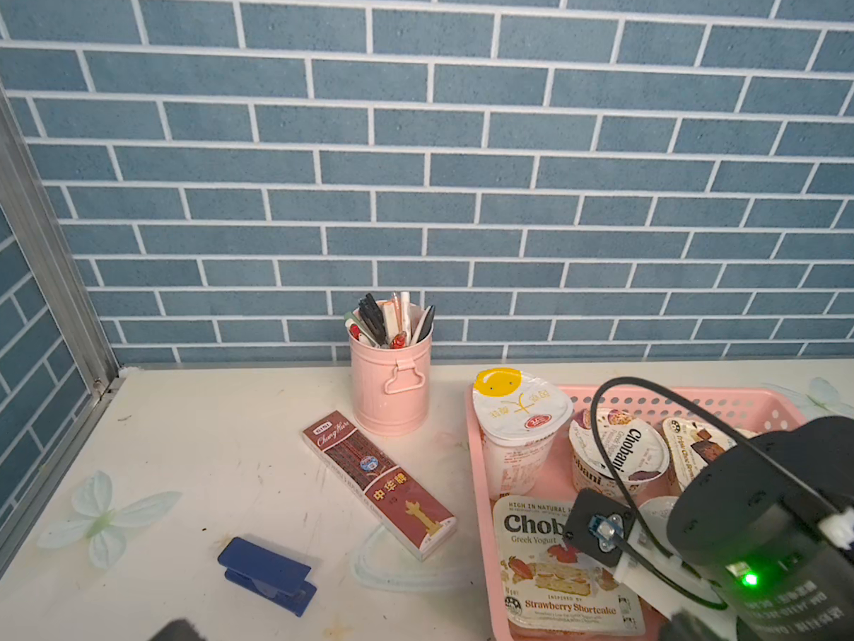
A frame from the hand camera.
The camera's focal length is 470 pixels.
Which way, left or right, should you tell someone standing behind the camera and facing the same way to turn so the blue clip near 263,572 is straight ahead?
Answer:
left
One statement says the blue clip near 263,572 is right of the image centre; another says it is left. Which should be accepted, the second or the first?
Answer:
the second
